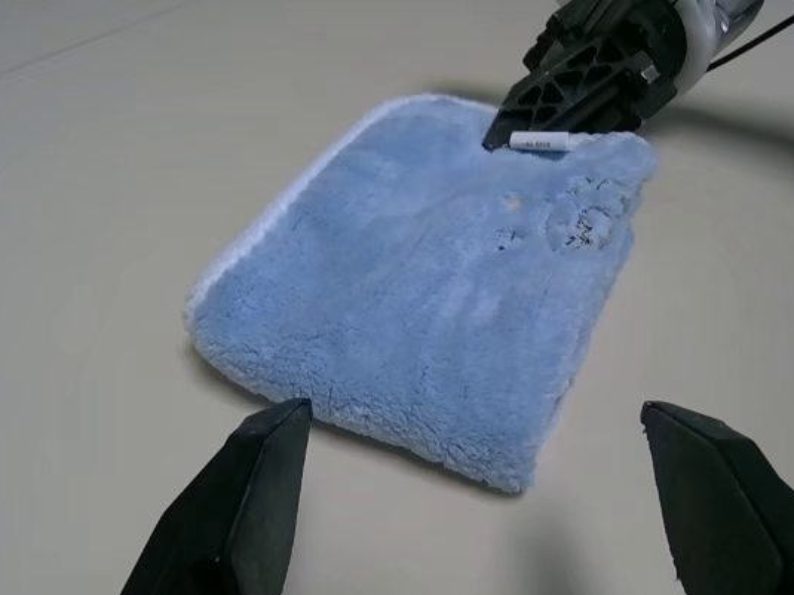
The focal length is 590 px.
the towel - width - 13.5 cm
